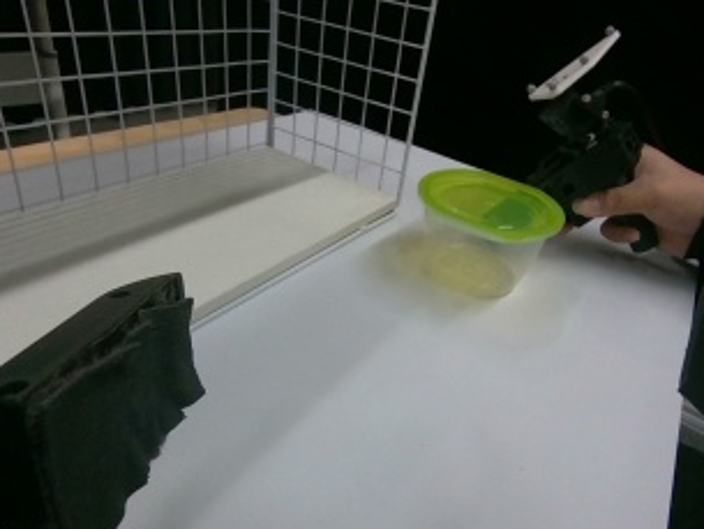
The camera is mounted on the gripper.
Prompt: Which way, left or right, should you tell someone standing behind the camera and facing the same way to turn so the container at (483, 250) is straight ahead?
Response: right

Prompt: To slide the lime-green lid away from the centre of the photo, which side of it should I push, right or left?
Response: left

